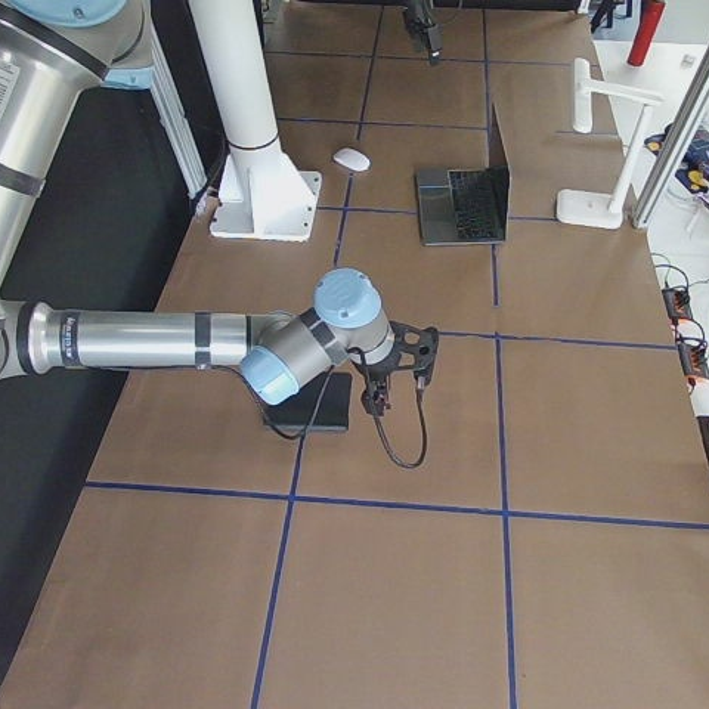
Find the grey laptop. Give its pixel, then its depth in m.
(471, 204), 1.495 m
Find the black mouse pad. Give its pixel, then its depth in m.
(333, 409), 1.127 m
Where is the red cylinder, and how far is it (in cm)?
(649, 22), 200.6 cm
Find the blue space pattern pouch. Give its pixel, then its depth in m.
(706, 164), 1.719 m
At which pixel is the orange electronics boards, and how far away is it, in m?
(693, 353), 1.289 m
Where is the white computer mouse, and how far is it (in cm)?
(355, 160), 156.7 cm
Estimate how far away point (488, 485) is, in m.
1.040
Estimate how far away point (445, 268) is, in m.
1.358
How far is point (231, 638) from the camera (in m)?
0.891
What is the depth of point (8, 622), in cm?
99.7
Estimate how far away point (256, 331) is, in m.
0.772
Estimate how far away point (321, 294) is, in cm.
66.1
